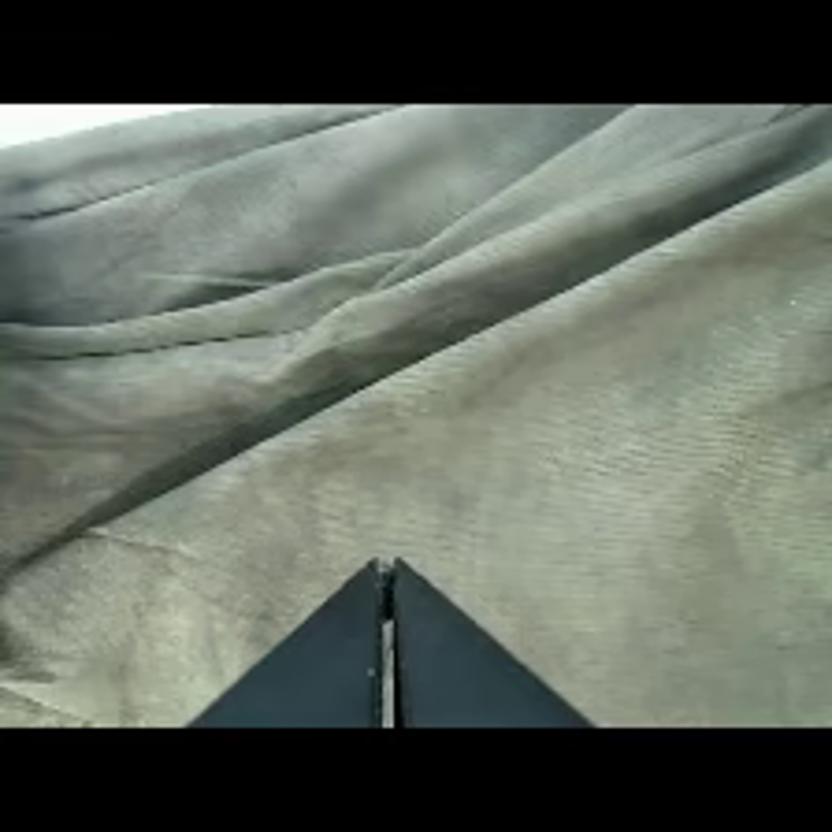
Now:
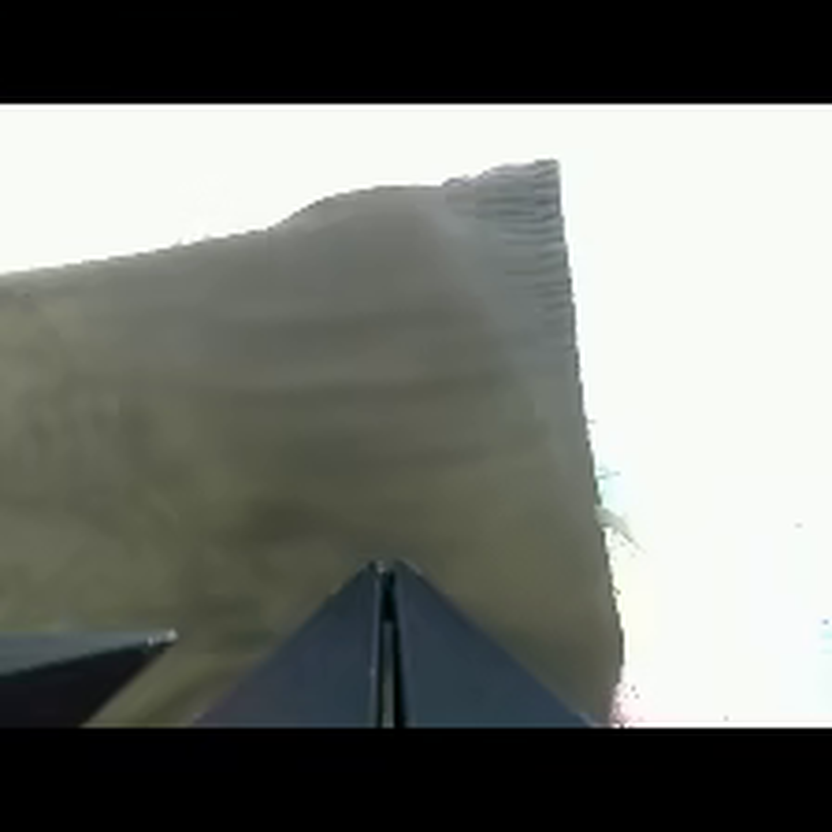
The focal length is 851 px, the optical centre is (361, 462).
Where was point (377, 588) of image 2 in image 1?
on the gripper
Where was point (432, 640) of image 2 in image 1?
on the gripper
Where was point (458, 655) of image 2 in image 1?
on the gripper
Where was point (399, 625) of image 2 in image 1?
on the gripper
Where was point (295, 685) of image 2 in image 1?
on the gripper
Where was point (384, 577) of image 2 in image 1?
on the gripper
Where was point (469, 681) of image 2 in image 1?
on the gripper
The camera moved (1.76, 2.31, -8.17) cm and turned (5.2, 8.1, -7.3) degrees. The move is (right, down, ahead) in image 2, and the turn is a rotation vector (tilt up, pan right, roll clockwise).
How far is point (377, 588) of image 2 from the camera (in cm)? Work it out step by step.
Match in image 1: it moves with the camera, so can't triangulate
Depth ≈ 14.8 cm
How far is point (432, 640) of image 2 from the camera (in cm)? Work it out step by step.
Match in image 1: it moves with the camera, so can't triangulate
Depth ≈ 12.6 cm
